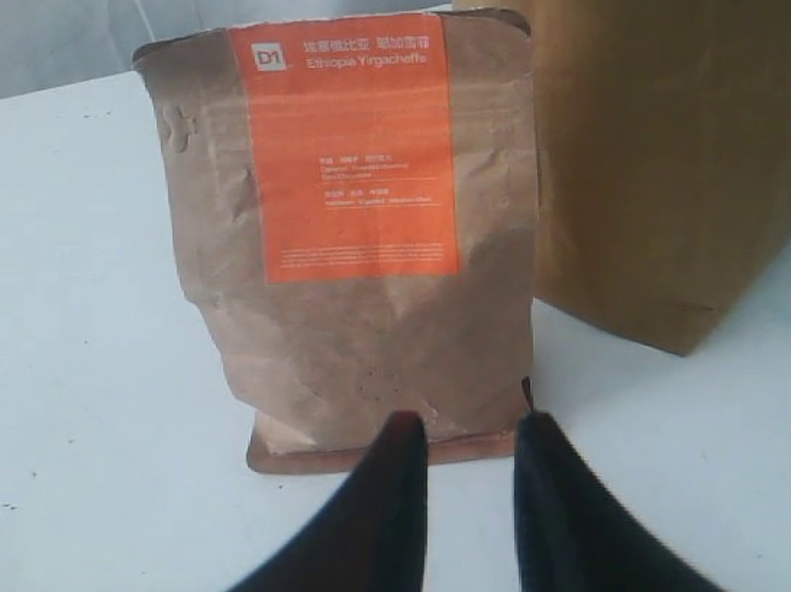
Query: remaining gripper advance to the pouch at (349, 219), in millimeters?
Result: Looks like 129 mm.
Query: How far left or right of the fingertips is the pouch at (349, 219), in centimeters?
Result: From here, 3.9 cm to the left.
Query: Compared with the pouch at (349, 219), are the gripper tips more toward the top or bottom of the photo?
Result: The gripper tips are nearer the bottom of the photo than the pouch at (349, 219).
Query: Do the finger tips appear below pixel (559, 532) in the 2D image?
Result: No.
